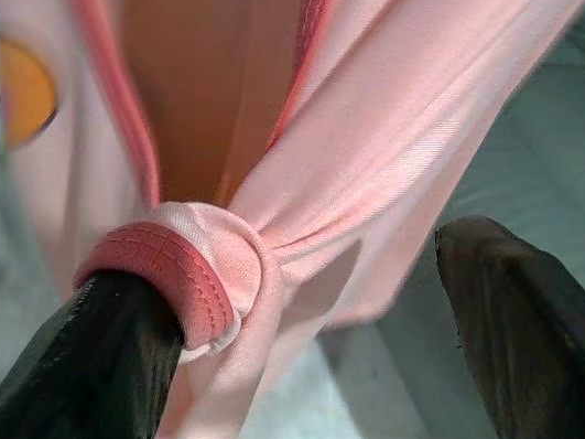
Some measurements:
Query: How far does the camera sit from the spot at pixel <245, 215> in cm? Digits only.
Result: 9.9
Query: Between the spot at pixel <380, 127> and the spot at pixel <148, 405>, which is nearer the lens?
Result: spot at pixel <148, 405>
Query: dist the spot at pixel <497, 204> to the spot at pixel <380, 127> in cm? Digits only.
Result: 44.7
Query: Identify the one closer to the camera: the spot at pixel <288, 119> or the spot at pixel <497, 204>.
Result: spot at pixel <288, 119>
Query: Work out how far the spot at pixel <181, 287> is from the camera's viewpoint. [cm] Digits only.
Result: 7.2
Query: In the actual world, the spot at pixel <375, 82> is how far from the spot at pixel <288, 119> in cm? Digits only.
Result: 2.1
Query: What's the range from the camera to the spot at pixel <375, 82> in cm? Digits only.
Result: 9.6
